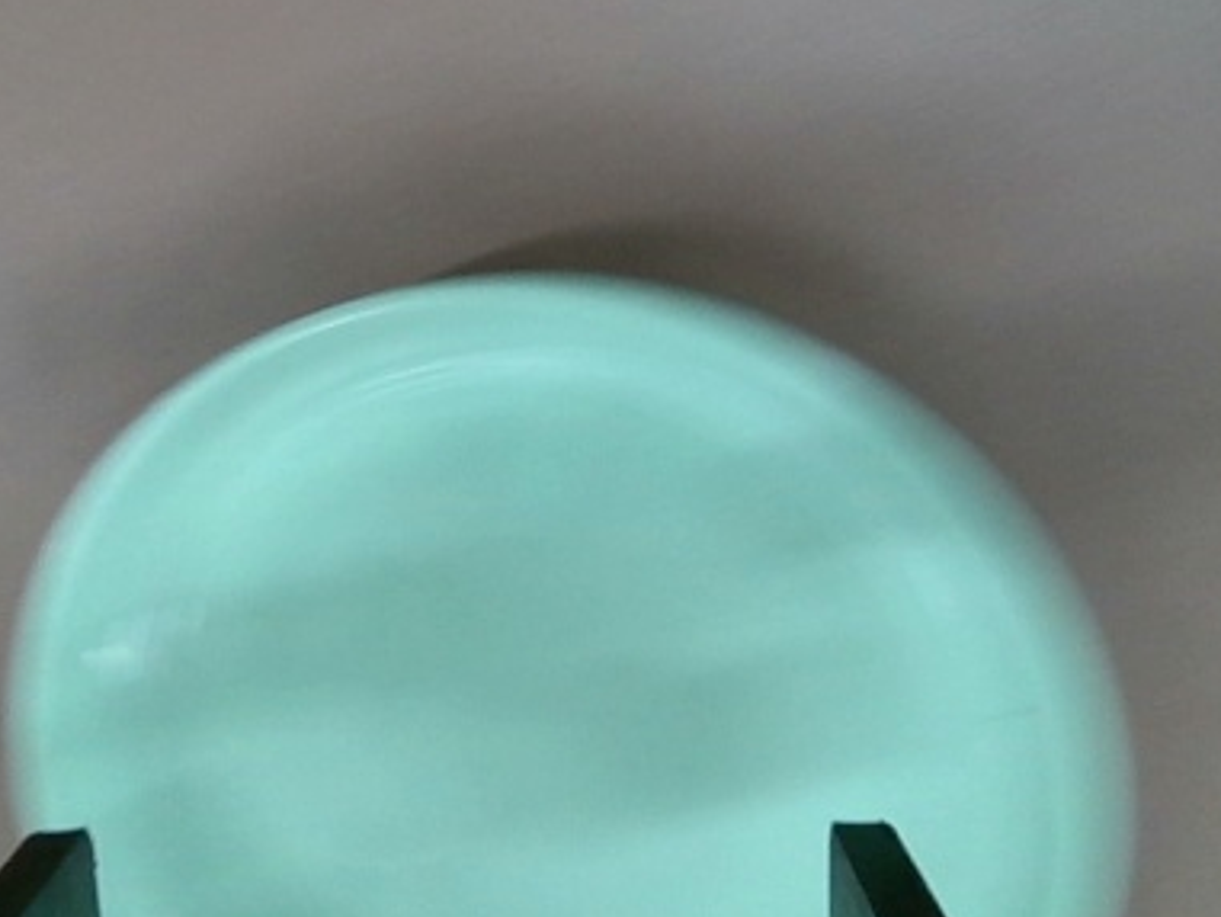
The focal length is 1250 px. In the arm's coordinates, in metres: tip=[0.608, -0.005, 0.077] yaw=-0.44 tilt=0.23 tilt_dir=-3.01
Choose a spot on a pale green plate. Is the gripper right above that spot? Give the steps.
Pale green plate: at (479, 646)
Spot straight below the gripper: (563, 609)
Offset right in the picture ≈ -0.017 m
Offset up in the picture ≈ -0.008 m
Picture right, in the arm's axes = (cos(yaw), sin(yaw)) = (cos(-0.44), sin(-0.44)) = (0.905, -0.426)
Picture up, in the arm's axes = (-sin(yaw), cos(yaw)) = (0.426, 0.905)
Move = offset right × picture right + offset up × picture up = -0.017 × (0.905, -0.426) + (-0.008) × (0.426, 0.905) = (-0.019, 0.000) m
Target = tip + move = (0.608, -0.005) + (-0.019, 0.000) = (0.589, -0.005) m
Length of the move = √((-0.019)² + 0.000²) = 0.019 m
Lined up (within 0.02 m)? 0.019 < 0.02, so yes
